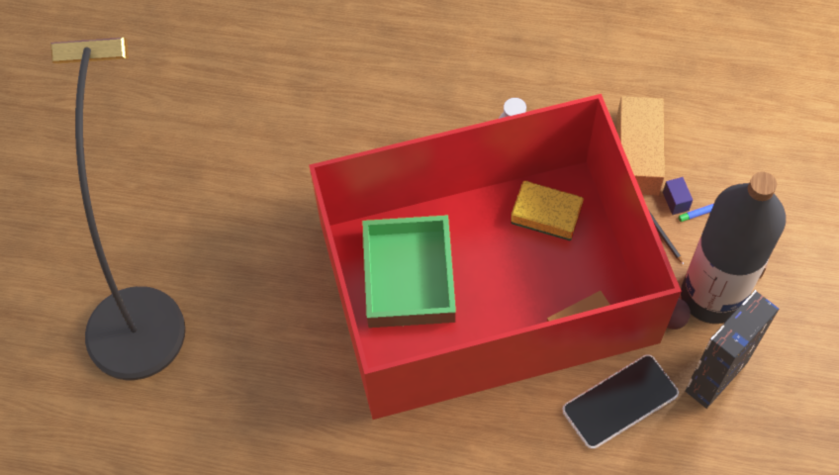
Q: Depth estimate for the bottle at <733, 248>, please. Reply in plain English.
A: I'd estimate 1.49 m.
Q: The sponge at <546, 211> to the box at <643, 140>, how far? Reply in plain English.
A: Estimated: 0.17 m.
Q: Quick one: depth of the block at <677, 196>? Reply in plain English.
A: The depth is 1.74 m.
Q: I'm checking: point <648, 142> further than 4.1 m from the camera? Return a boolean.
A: False
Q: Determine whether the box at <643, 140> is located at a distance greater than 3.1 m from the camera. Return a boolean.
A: False
